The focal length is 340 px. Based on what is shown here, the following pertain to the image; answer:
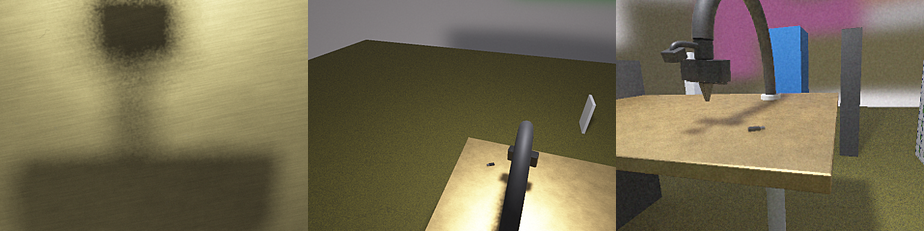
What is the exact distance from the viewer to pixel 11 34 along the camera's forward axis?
0.155 m

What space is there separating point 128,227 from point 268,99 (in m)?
0.107

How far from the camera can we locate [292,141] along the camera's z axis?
0.180 meters

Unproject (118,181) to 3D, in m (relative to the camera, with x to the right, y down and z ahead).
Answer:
(-0.020, 0.036, 0.185)

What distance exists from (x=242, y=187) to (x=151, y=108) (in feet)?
0.233

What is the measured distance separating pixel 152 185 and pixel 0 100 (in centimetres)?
8.9

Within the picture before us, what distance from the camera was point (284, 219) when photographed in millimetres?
199

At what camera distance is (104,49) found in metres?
0.159

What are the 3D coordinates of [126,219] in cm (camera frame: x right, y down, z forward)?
(-1.6, 6.0, 19.5)

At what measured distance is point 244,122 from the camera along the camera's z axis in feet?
0.574

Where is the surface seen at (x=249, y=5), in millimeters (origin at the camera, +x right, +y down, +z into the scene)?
(44, -51, 154)

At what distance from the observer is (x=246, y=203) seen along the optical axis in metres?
0.194

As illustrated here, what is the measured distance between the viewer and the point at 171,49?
160mm

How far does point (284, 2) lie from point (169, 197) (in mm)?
117

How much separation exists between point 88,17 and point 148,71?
3.7 centimetres

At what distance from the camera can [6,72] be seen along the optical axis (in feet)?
0.531

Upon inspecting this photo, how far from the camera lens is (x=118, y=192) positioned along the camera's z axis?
0.617 feet

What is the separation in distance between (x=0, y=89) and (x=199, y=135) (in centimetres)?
10.1
